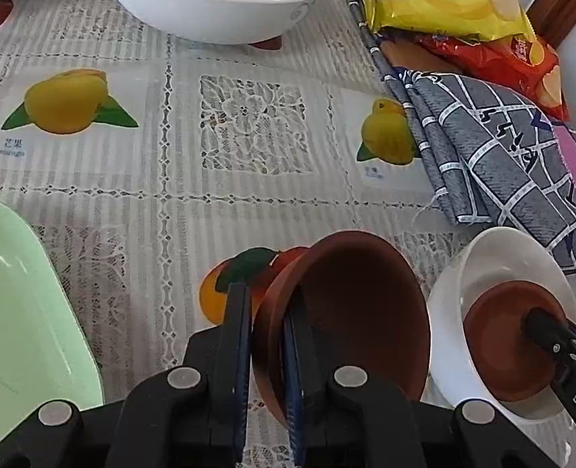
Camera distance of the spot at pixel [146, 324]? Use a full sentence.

The spot at pixel [146, 324] has a depth from the camera of 19.7cm.

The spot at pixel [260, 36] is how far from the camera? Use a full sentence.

The range from the camera to the spot at pixel [260, 36] is 29.1cm.

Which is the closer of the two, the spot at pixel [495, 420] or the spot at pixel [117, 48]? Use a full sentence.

Of the spot at pixel [495, 420] and the spot at pixel [117, 48], the camera is closer to the spot at pixel [495, 420].

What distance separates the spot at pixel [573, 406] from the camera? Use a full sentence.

The spot at pixel [573, 406] is at a depth of 14.3cm.

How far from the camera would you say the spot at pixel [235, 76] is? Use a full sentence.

The spot at pixel [235, 76] is at a depth of 28.7cm.

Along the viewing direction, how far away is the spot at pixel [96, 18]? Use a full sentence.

The spot at pixel [96, 18] appears at a camera distance of 28.1cm.

